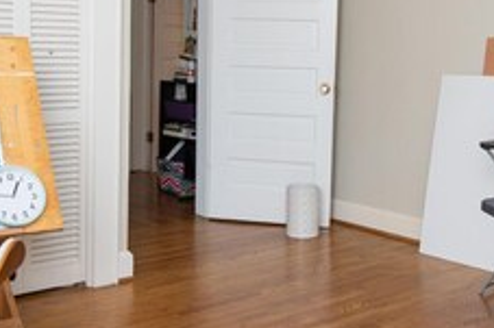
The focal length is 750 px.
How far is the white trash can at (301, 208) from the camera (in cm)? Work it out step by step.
Endpoints: (303, 182), (303, 240)
Real size ≈ 39.2 cm
Apparent size = 240 - 182 = 58 px
Distance = focal length * real size / apparent size = 750 * 39.2 / 58 = 506.9 cm
